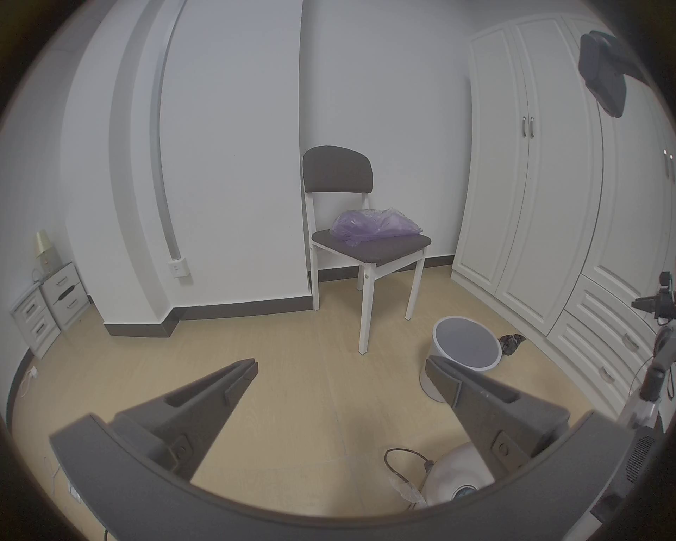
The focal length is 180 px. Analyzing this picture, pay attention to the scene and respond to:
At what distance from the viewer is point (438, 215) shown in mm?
1260

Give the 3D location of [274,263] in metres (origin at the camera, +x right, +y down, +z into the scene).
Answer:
(-0.294, -0.038, 0.835)

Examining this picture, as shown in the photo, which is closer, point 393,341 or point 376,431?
point 376,431

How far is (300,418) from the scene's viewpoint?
47.6 cm

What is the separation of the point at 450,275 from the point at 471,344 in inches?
36.38

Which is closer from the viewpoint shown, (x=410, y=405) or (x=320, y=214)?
(x=410, y=405)

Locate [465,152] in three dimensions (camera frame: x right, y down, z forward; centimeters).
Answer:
(99.0, -91.9, 106.8)

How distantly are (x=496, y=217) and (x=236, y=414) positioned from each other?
1.530m

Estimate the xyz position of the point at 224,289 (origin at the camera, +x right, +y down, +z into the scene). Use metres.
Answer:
(-0.566, 0.091, 0.828)

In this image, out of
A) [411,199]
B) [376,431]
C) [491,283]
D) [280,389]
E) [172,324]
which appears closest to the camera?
[376,431]

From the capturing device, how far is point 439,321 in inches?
21.33

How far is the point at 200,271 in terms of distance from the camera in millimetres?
760

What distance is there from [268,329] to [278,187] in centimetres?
65.5

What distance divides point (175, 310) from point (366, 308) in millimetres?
1027

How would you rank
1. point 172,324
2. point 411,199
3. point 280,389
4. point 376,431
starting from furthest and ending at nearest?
point 411,199 → point 172,324 → point 280,389 → point 376,431

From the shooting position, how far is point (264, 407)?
499 mm

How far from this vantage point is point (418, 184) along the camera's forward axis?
1116 mm

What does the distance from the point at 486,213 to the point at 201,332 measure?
173.7cm

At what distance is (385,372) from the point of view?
63.7 centimetres

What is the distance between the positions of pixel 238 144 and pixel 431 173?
1.195m

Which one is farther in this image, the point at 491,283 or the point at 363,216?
the point at 491,283

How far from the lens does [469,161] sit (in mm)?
1108

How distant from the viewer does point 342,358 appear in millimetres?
704
